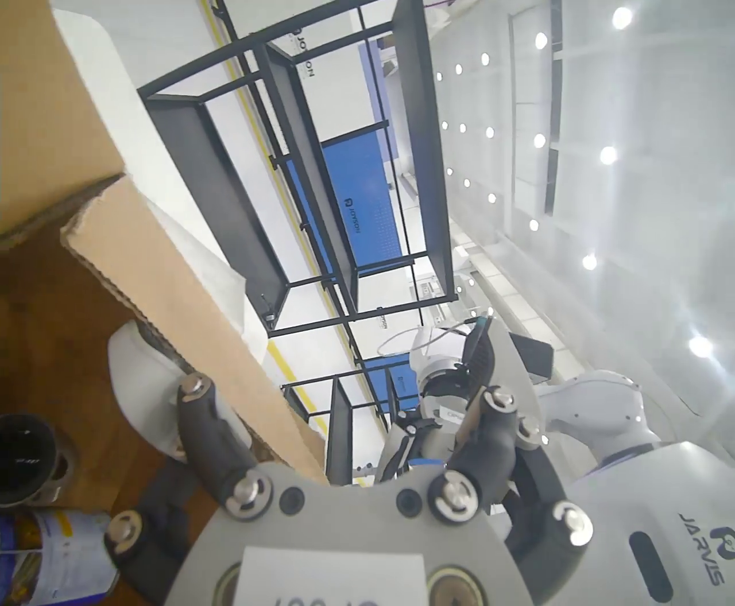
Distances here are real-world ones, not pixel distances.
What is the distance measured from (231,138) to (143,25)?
2.817 ft

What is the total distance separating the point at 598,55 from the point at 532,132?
149.1 cm

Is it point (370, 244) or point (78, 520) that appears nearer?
point (78, 520)

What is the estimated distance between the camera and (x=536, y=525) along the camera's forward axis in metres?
0.065

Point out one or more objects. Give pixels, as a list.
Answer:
- can (46,546)

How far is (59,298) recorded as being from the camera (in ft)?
0.625

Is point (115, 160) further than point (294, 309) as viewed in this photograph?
No

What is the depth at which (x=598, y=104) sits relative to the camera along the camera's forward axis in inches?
136.95

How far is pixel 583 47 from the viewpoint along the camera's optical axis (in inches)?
133.39

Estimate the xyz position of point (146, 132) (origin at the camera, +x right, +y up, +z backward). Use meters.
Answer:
(-0.298, 0.257, -0.379)

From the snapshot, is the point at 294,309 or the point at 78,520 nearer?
the point at 78,520

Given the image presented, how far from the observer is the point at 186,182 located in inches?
30.72

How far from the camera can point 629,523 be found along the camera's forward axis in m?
0.280

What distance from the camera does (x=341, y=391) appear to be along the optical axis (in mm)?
1740

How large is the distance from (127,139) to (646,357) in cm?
572.1

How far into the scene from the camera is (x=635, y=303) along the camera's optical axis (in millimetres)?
3717

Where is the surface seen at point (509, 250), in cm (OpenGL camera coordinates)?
(345.5, 126.1, -592.3)

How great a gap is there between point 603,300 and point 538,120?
3221 millimetres
